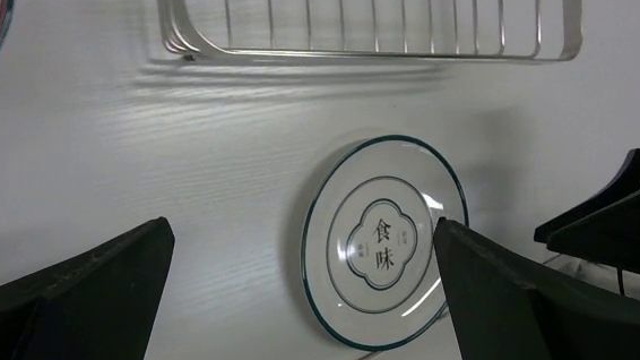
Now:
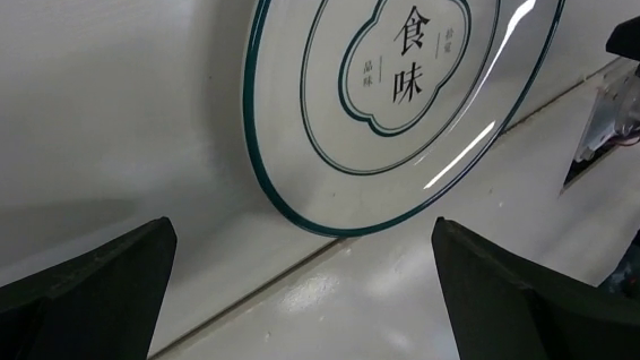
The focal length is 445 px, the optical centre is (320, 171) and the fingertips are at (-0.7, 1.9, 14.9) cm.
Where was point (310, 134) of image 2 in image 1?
[332, 279]
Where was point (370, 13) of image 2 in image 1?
[358, 220]
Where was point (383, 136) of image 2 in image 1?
[374, 289]
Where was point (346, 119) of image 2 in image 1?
[351, 274]
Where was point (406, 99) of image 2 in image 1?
[385, 268]
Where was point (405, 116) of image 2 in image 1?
[386, 278]
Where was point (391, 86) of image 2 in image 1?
[375, 259]
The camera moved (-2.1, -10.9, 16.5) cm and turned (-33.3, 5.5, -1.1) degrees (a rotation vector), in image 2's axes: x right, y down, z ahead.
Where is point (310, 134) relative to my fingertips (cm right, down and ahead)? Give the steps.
In image 1: (332, 279)
Lens distortion: small
Corrected for the turn = (332, 279) rotated by (33.3, -5.5, 1.1) degrees = (288, 12)
Disparity in y = 12 - 134 = -122 px
Pixels from centre = 12 - 171 = -159 px
Depth = (focal length * move down - pixels from centre * move ahead) / disparity = (445 * (-10.9) - (-159) * 16.5) / (-122) = (-4850.5 - (-2623.5)) / (-122) = -2227 / (-122) = 18.3 cm
Right of the camera = (x - centre x) * depth / focal length = (310 - 320) * 18.3 / 445 = -0.4 cm
Down from the camera = (y - centre y) * depth / focal length = (134 - 171) * 18.3 / 445 = -1.5 cm
Offset = (right, down, depth) - fingertips = (-0.4, -1.5, 18.3) - (-0.7, 1.9, 14.9) = (0.3, -3.4, 3.4) cm
Would closing now pinch that exact spot? no
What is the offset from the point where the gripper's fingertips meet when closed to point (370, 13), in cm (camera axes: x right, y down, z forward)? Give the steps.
In image 1: (358, 220)
Lens distortion: small
Corrected for the turn = (358, 220) rotated by (33.3, -5.5, 1.1) degrees = (317, -55)
Disparity in y = -55 - 13 = -68 px
Pixels from centre = -55 - 171 = -226 px
Depth = (focal length * move down - pixels from centre * move ahead) / disparity = (445 * (-10.9) - (-226) * 16.5) / (-68) = (-4850.5 - (-3729)) / (-68) = -1121.5 / (-68) = 16.5 cm
Right of the camera = (x - centre x) * depth / focal length = (370 - 320) * 16.5 / 445 = 1.9 cm
Down from the camera = (y - centre y) * depth / focal length = (13 - 171) * 16.5 / 445 = -5.9 cm
Offset = (right, down, depth) - fingertips = (1.9, -5.9, 16.5) - (-0.7, 1.9, 14.9) = (2.6, -7.8, 1.6) cm
Would closing now pinch that exact spot? no
